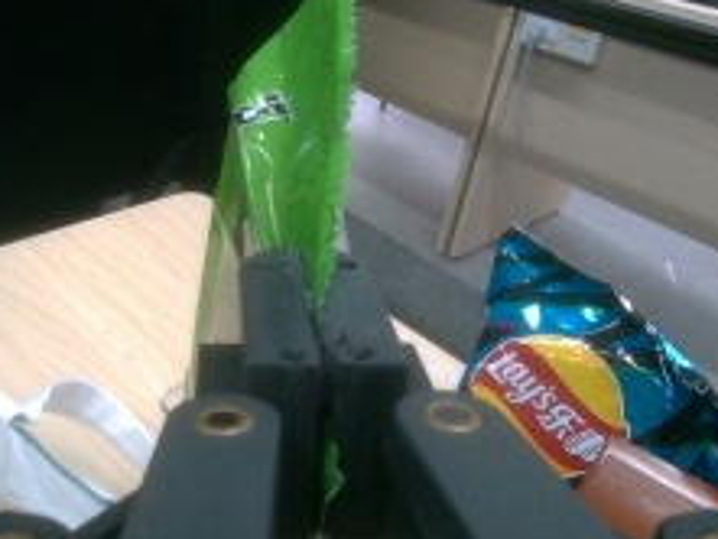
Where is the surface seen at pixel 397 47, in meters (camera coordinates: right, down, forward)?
(0.089, -0.552, 1.790)

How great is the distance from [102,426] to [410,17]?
1.55m

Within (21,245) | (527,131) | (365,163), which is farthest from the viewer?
(365,163)

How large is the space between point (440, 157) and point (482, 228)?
0.59m

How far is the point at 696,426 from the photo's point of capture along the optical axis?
25.9 cm

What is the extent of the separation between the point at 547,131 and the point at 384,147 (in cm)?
85.6

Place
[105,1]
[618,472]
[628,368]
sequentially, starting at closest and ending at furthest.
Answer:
[618,472], [628,368], [105,1]

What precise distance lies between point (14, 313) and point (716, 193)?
133.5cm

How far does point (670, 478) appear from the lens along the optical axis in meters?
0.23

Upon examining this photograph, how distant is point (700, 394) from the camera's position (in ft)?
0.87

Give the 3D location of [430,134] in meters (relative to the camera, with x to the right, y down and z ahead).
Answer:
(0.239, -0.476, 2.572)

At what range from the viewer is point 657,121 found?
58.16 inches

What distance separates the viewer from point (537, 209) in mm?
2097

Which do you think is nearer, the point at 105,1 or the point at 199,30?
the point at 105,1

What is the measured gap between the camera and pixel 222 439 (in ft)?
0.21

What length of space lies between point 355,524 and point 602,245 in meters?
2.13

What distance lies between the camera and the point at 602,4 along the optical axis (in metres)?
0.99

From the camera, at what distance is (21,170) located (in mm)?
1305

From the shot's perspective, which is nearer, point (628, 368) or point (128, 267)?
point (628, 368)

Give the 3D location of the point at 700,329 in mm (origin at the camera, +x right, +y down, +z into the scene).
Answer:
(793, 142, 1843)

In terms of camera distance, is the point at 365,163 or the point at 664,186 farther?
the point at 365,163

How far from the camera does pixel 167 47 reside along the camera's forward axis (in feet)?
4.80

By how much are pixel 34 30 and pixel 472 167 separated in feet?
3.40
